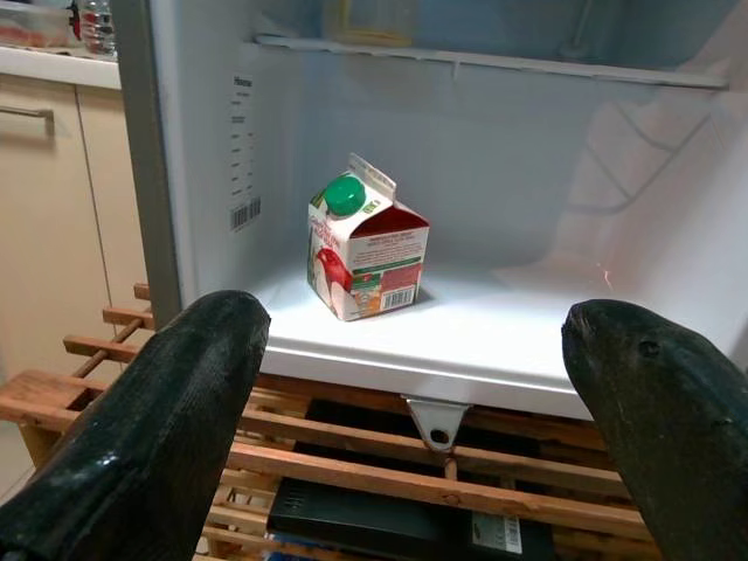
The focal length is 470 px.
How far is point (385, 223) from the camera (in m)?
0.338
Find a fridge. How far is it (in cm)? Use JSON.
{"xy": [603, 213], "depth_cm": 45.4}
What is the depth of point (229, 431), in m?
0.080
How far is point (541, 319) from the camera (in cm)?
38.7
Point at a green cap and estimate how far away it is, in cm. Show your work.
Location: (344, 193)
Edge pixels: (327, 205), (362, 187)
Span in the image = sqrt((362 - 327)**2 + (205 - 187)**2) = 39 px
True span ~ 2.9 cm
Depth = focal length * true span / span in the image = 470 * 2.9 / 39 = 34.9 cm
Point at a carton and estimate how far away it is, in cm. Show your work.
Location: (367, 240)
Edge pixels: (366, 316), (369, 164)
Span in the image = sqrt((369 - 366)**2 + (316 - 164)**2) = 152 px
True span ~ 11.5 cm
Depth = focal length * true span / span in the image = 470 * 11.5 / 152 = 35.6 cm
